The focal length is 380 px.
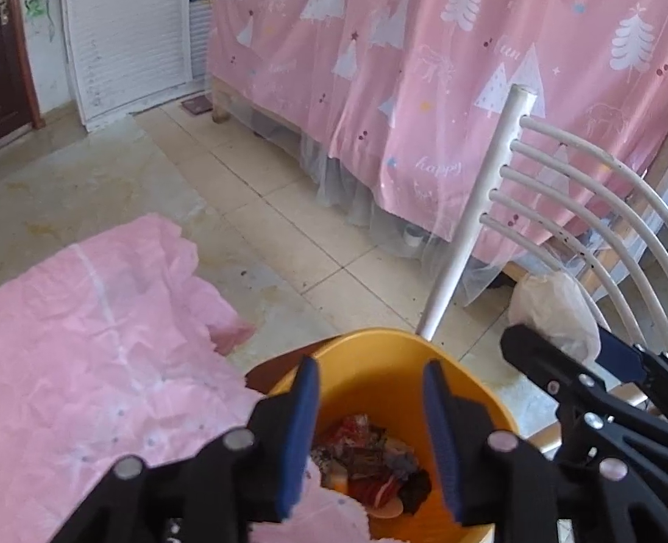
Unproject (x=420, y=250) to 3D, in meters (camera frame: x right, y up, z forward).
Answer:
(0.295, 0.073, 1.257)

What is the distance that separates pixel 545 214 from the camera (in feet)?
2.77

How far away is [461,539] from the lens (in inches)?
9.32

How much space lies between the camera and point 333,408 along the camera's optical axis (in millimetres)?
445

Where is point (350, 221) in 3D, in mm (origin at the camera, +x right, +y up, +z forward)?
(60, 189, 1406)

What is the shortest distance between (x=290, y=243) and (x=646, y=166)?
1148 mm

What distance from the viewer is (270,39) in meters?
1.33

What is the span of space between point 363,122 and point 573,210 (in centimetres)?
93.7

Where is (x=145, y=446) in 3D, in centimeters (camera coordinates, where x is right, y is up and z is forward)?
(-10.4, -9.2, 16.8)

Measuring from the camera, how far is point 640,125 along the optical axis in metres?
0.60

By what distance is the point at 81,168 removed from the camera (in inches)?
63.36

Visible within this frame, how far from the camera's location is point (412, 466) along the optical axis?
434 mm

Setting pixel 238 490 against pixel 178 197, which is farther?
pixel 178 197

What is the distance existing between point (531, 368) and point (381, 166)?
1066 mm

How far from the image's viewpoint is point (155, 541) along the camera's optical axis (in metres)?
0.06

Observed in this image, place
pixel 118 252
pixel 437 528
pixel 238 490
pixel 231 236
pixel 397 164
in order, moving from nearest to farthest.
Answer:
pixel 238 490, pixel 118 252, pixel 437 528, pixel 397 164, pixel 231 236

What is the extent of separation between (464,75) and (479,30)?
5.85 inches

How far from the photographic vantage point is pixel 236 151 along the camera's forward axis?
172.2 cm

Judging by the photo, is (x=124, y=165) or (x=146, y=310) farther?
(x=124, y=165)

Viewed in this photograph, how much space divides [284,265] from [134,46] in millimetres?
1754

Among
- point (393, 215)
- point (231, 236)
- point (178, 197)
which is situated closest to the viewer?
point (393, 215)

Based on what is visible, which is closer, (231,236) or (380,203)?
(380,203)

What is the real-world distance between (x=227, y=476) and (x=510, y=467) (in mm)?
58
